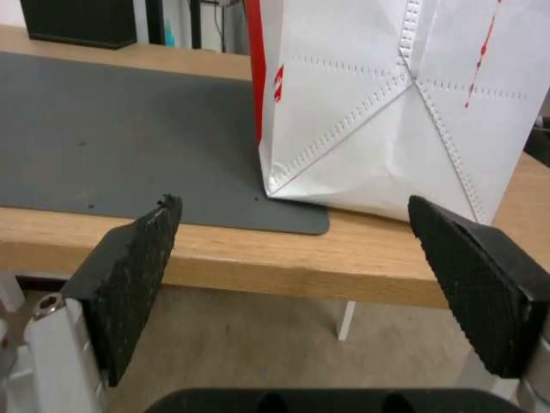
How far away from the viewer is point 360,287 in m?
0.25

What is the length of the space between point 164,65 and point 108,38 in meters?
0.16

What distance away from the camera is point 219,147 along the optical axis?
0.36 metres

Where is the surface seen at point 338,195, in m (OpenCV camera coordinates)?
(0.058, -0.007, 0.260)

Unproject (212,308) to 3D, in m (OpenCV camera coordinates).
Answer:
(-0.298, 0.366, 1.311)

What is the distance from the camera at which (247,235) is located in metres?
0.26

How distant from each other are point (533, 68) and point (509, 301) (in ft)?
0.68

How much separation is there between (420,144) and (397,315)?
4.406ft

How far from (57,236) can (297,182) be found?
0.699ft

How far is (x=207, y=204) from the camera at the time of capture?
0.28 meters

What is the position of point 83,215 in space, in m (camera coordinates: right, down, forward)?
(-0.177, 0.007, 0.255)

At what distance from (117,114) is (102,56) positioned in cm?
31.9

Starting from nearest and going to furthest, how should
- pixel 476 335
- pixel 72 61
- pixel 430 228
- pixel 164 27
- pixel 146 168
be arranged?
pixel 476 335
pixel 430 228
pixel 146 168
pixel 72 61
pixel 164 27

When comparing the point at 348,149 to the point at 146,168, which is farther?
the point at 146,168

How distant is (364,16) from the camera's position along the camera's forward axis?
0.692 feet

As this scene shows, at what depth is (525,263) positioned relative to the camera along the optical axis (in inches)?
3.30

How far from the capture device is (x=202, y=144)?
366 mm

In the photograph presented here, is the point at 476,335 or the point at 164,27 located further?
the point at 164,27

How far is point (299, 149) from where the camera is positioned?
25.4 centimetres

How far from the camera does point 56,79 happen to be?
1.560 feet

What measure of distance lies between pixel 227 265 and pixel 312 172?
9.9cm

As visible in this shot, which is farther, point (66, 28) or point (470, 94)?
point (66, 28)

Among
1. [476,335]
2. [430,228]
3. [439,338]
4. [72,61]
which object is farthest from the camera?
[439,338]
